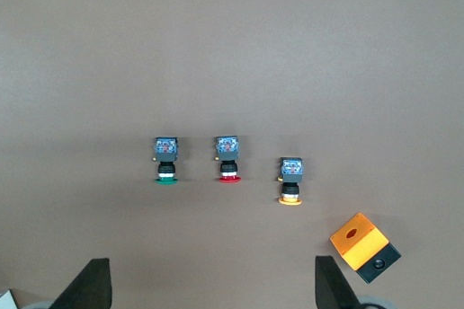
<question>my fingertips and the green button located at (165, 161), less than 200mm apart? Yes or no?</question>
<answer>no</answer>
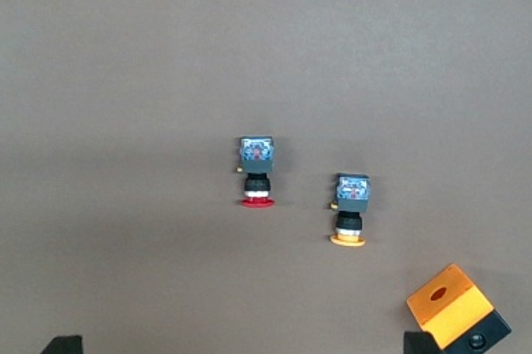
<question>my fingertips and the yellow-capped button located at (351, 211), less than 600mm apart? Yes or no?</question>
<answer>yes</answer>
